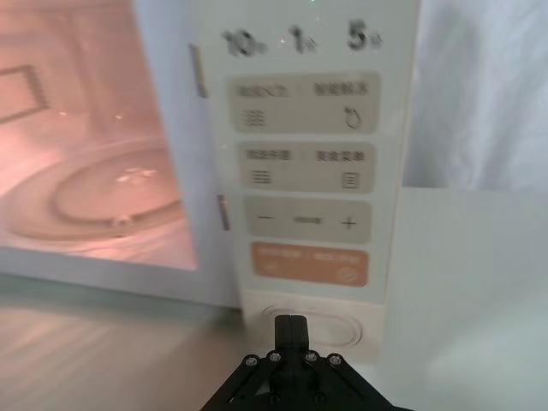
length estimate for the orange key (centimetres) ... 5.8
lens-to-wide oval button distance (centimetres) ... 19.0
